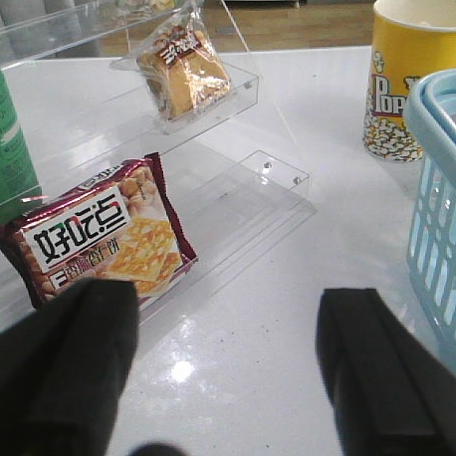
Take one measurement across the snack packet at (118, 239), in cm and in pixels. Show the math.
True size ≈ 13.9 cm
Endpoints: (28, 290), (173, 210)
Apparent size = √((173 − 28)² + (290 − 210)²) = 166 px
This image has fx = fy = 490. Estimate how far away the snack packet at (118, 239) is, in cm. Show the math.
Distance = focal length × true size ÷ apparent size = 490 × 13.9 ÷ 166 = 41.0 cm
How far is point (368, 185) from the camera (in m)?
0.57
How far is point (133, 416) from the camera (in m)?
0.37
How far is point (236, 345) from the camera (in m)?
0.41
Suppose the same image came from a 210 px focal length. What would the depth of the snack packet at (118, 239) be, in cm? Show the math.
Distance = focal length × true size ÷ apparent size = 210 × 13.9 ÷ 166 = 17.6 cm
